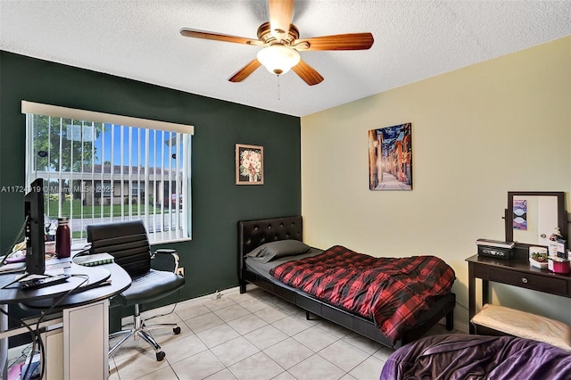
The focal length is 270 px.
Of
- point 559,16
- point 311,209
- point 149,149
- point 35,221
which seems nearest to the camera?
point 35,221

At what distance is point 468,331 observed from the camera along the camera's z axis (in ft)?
7.86

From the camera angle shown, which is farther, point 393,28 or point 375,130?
point 375,130

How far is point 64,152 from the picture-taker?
245 centimetres

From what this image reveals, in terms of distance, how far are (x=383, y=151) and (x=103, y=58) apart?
9.60ft

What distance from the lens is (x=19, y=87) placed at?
2273 mm

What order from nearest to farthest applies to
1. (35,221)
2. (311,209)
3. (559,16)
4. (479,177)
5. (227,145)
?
(35,221) < (559,16) < (479,177) < (227,145) < (311,209)

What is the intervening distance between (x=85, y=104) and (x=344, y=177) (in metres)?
2.95

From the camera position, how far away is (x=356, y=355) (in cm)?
221

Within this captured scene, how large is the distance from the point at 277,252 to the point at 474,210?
81.2 inches

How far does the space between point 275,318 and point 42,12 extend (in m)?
3.07

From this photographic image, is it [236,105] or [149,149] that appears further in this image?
[236,105]

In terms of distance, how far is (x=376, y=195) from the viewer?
3.31 metres

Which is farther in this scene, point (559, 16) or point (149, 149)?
point (149, 149)

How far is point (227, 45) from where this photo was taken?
7.07 ft

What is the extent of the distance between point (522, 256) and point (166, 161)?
3.47m

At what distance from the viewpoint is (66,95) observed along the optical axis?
2479 mm

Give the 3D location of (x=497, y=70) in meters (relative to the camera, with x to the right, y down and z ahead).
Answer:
(1.85, -1.04, 2.39)

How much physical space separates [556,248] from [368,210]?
1.72m

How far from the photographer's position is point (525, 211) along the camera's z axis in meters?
2.25

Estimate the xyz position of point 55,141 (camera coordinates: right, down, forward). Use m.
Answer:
(-2.02, -0.43, 2.41)

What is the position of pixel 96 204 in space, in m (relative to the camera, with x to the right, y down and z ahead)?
(-1.81, 0.14, 2.63)

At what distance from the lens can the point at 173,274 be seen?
2531 mm
